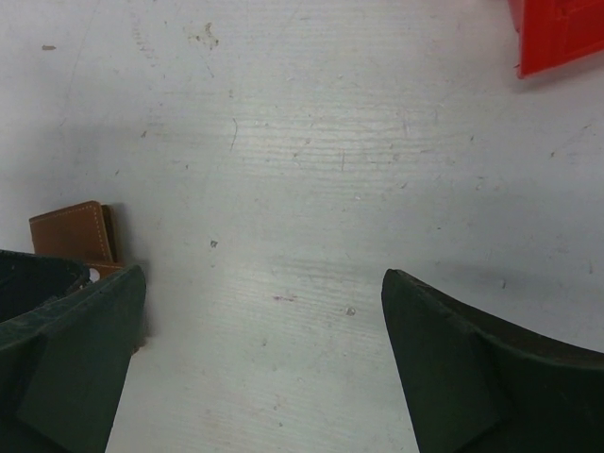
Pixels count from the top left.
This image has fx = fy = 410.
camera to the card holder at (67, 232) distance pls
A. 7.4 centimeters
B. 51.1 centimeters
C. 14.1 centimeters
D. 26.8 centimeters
D

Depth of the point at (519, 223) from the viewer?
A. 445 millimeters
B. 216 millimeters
B

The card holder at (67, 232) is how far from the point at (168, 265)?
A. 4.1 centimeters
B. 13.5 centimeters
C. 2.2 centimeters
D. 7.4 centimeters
D

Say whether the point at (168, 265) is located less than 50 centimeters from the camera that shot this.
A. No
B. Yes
B

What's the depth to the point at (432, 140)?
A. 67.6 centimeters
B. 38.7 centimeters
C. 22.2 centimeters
C

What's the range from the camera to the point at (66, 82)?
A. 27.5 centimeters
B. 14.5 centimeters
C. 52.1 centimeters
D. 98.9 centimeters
A

